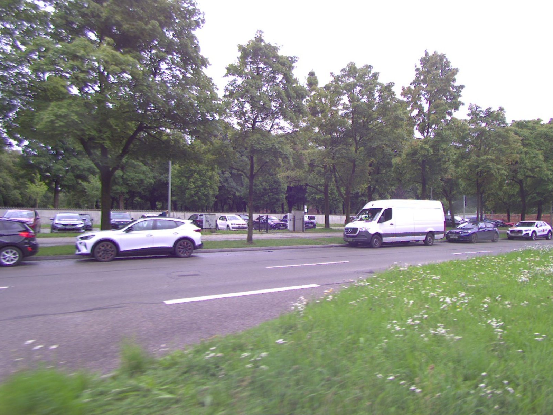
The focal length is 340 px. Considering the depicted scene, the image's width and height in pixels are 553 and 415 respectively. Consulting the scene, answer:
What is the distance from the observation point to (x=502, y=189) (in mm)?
42869

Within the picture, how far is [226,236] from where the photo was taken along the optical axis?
20542 millimetres

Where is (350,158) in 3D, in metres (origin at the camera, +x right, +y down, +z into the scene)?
(4.43, -2.80, 20.24)

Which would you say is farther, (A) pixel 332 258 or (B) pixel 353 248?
(B) pixel 353 248

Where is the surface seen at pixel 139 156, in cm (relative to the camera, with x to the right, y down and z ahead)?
(-613, -220, 1538)

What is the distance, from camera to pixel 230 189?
236 feet

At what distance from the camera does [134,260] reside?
11.4m

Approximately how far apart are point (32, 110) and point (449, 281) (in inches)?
561

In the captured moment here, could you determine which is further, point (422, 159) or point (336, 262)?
point (422, 159)

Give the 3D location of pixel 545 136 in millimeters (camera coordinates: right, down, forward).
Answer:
(25009, -6332, 31183)

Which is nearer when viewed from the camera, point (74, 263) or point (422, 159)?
point (74, 263)

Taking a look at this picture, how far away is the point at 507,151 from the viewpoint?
85.1 ft

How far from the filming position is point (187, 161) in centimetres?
1756

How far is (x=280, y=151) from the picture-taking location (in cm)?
1572

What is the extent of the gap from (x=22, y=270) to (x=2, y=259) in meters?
2.06

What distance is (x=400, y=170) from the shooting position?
89.8 feet

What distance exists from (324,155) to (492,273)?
16.0 meters

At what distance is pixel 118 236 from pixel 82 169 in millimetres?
39889

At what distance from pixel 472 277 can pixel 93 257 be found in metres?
11.9

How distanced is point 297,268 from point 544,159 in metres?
31.4

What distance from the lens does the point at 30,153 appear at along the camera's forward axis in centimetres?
4540

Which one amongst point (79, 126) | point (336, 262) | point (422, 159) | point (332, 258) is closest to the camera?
point (336, 262)

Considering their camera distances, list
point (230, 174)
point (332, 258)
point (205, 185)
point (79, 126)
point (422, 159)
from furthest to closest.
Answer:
point (230, 174) > point (205, 185) > point (422, 159) > point (79, 126) > point (332, 258)
